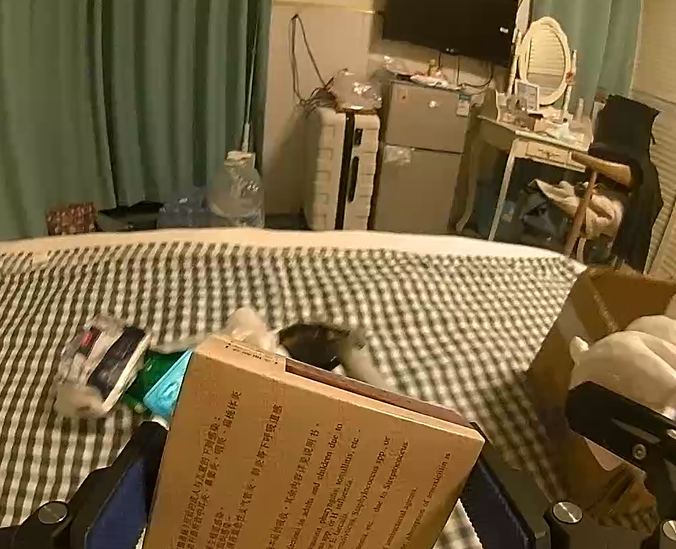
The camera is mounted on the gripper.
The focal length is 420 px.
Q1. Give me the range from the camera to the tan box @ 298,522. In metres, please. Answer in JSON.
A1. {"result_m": 0.087}

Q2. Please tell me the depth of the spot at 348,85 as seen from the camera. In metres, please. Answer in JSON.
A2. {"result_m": 1.743}

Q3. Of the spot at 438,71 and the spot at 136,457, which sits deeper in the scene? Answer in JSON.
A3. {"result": "spot at 438,71"}

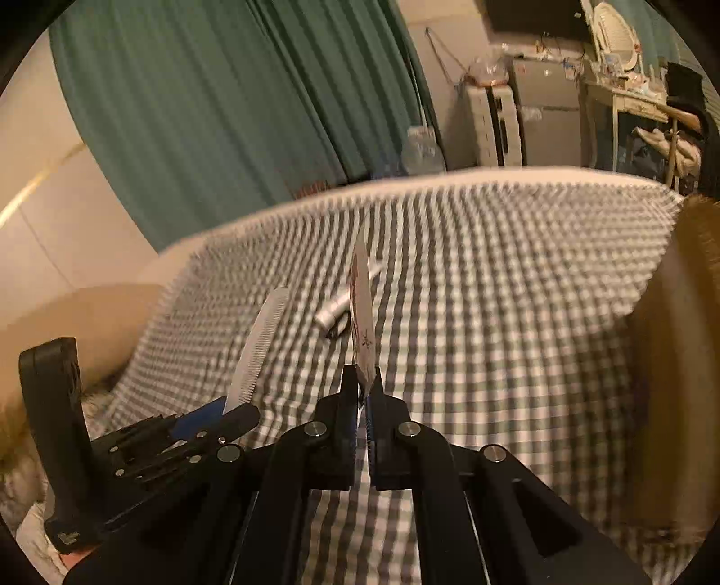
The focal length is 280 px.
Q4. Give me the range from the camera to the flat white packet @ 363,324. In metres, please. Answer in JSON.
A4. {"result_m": 0.112}

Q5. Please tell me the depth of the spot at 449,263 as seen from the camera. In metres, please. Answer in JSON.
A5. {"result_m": 0.324}

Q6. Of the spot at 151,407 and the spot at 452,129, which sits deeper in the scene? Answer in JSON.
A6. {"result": "spot at 452,129"}

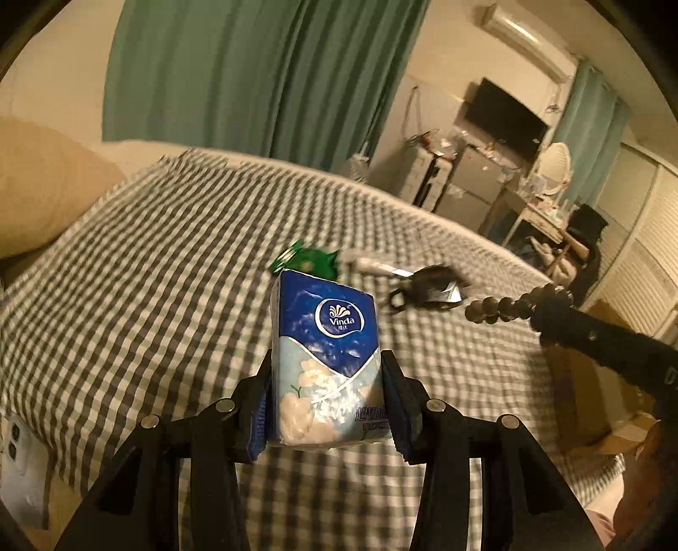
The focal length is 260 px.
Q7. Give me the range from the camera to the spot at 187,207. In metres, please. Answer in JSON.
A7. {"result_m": 0.348}

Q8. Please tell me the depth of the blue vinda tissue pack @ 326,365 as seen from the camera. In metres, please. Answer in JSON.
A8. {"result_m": 0.095}

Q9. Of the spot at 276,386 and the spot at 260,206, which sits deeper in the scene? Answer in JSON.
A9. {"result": "spot at 260,206"}

